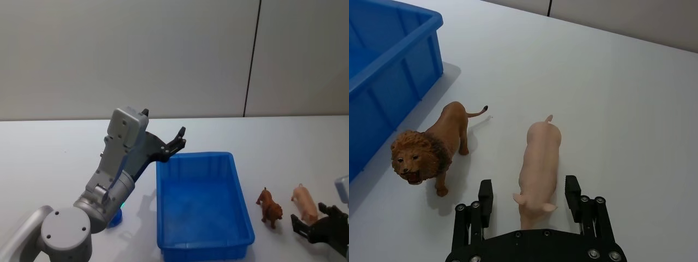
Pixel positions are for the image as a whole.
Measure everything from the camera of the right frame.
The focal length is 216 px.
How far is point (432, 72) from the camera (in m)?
0.254
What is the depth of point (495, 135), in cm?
22.8
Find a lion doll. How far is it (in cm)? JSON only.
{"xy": [431, 148], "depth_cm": 13.8}
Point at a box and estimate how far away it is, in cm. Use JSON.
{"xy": [398, 71], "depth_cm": 19.6}
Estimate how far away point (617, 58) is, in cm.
35.3
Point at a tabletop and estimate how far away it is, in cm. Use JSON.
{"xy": [610, 98], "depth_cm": 28.6}
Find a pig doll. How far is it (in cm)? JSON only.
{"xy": [540, 155], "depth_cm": 17.1}
